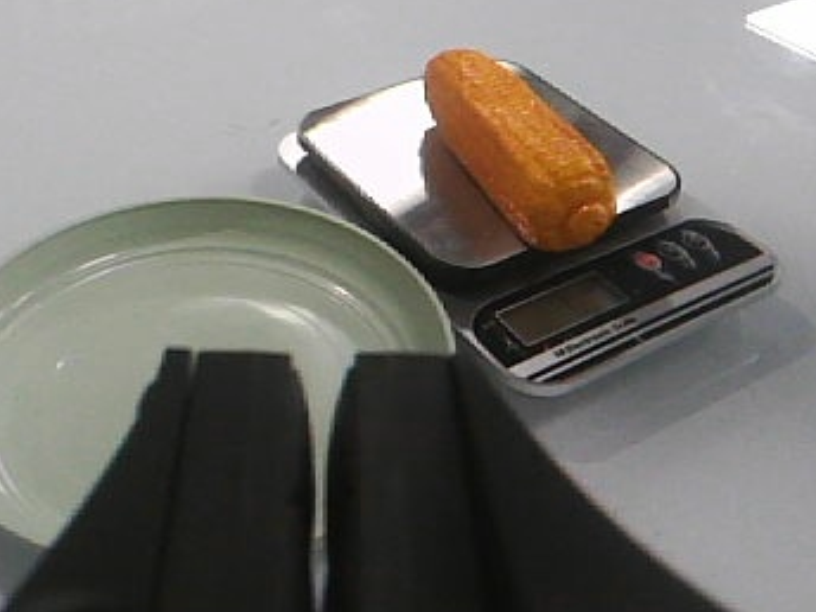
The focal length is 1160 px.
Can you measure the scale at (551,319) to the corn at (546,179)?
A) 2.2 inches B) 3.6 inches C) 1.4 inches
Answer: A)
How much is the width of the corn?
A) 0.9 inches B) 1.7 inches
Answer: B)
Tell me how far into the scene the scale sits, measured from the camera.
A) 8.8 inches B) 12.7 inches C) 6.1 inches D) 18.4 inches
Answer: D)
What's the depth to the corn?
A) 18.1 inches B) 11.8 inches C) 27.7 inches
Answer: A)
